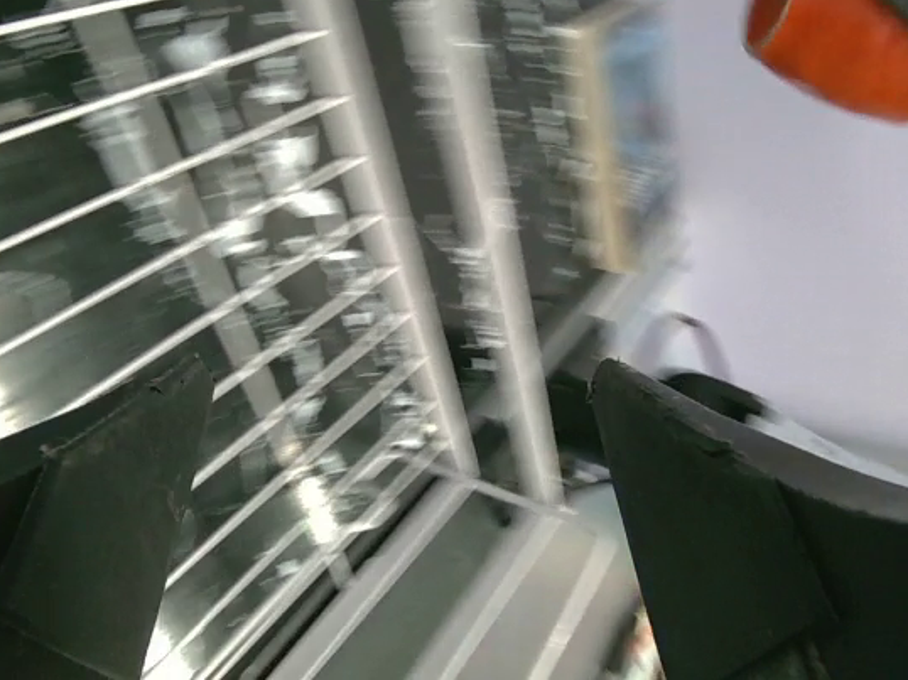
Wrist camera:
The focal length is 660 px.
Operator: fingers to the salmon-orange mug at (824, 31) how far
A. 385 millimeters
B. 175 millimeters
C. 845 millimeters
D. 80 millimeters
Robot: B
